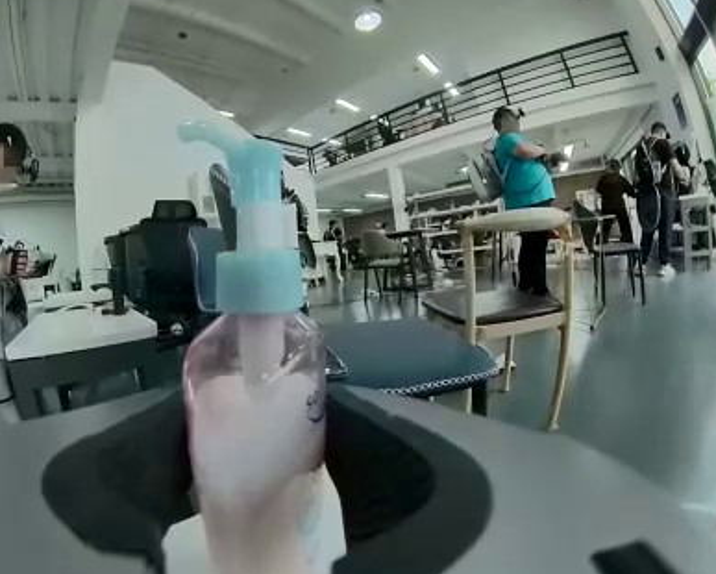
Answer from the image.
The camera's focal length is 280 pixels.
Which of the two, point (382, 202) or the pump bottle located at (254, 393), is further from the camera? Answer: point (382, 202)
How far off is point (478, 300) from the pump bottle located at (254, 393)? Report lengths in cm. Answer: 98.1
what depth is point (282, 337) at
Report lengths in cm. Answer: 8.0
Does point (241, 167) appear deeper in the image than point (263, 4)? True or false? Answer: false
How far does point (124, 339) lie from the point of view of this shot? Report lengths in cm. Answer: 55.1
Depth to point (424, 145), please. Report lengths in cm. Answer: 511.1
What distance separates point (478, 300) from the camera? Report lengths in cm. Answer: 95.9
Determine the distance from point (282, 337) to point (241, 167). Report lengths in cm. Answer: 5.5
